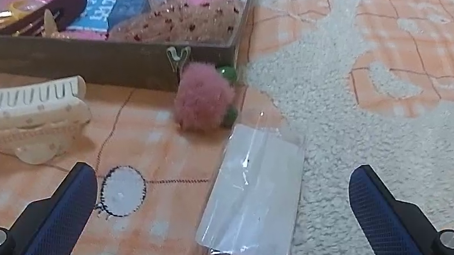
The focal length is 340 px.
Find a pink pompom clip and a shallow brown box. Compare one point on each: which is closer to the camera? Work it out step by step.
Pink pompom clip: at (202, 99), depth ~ 18.1 cm
Shallow brown box: at (51, 52), depth ~ 21.5 cm
Depths: 18.1 < 21.5
Closer: pink pompom clip
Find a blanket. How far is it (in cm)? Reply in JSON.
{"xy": [418, 102], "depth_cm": 20.2}
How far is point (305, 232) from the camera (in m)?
0.137
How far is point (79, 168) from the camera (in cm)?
10.3
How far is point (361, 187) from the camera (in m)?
0.101
